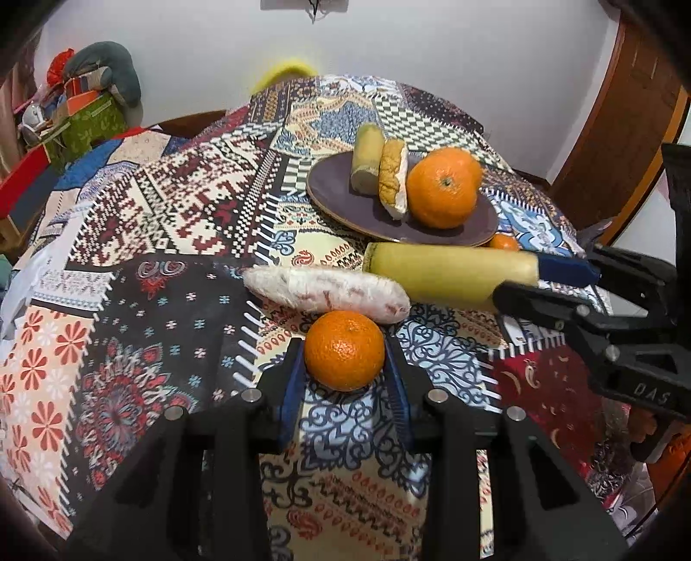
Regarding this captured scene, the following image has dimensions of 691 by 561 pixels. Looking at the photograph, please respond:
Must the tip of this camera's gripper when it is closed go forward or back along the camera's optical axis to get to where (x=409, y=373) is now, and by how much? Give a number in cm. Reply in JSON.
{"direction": "back", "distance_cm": 4.0}

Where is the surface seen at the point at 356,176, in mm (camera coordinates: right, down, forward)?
(10, -95, 235)

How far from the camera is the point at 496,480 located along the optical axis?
0.05 m

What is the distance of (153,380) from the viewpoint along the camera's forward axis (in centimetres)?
10.8

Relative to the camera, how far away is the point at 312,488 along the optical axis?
3.62 inches

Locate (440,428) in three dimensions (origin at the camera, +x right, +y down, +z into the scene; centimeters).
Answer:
(2.7, 4.3, 6.4)

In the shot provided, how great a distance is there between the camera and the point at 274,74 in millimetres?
1010

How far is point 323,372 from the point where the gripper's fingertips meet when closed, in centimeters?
3.0

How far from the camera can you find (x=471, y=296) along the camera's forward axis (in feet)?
0.44

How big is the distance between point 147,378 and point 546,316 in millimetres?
205

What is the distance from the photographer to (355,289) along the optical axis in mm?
128

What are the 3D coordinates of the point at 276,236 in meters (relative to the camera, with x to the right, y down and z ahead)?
(-0.053, -0.032, 0.195)

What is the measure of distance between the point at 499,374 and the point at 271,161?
0.30 metres

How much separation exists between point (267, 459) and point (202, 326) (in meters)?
0.08

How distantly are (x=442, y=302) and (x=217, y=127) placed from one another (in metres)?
0.52

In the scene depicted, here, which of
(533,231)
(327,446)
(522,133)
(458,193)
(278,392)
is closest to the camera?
(278,392)

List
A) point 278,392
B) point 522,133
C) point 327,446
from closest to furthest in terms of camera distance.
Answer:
point 278,392
point 327,446
point 522,133

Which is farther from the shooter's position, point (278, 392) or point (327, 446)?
point (327, 446)

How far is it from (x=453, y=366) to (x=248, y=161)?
10.70 inches

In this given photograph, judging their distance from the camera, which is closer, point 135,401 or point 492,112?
point 135,401

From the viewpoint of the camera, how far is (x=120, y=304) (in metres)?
0.14

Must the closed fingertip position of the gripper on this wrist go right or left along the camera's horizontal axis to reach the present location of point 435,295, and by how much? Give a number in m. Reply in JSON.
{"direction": "right", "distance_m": 0.051}

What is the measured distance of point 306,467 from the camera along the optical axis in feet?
0.33

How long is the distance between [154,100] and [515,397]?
176.1 centimetres

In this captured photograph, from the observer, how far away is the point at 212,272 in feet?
0.54

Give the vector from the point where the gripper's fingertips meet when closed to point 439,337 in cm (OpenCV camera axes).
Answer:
(6.0, 0.3, 3.0)

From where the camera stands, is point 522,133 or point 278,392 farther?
point 522,133
